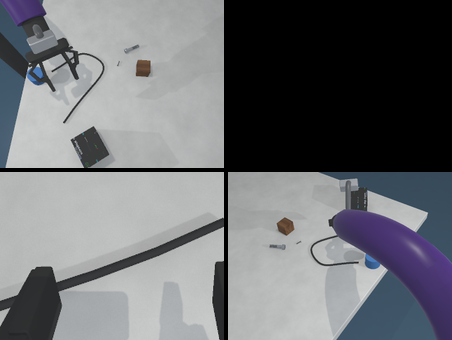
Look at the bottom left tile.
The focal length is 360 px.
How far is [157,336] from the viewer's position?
0.708 ft

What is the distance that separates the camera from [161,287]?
22.4cm

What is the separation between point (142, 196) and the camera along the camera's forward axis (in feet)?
0.795

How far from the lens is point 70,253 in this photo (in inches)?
9.12

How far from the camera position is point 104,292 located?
8.83 inches

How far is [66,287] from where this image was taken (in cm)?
22.1

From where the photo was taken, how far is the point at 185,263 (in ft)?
0.750

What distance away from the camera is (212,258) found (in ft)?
0.752

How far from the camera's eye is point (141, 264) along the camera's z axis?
229 mm
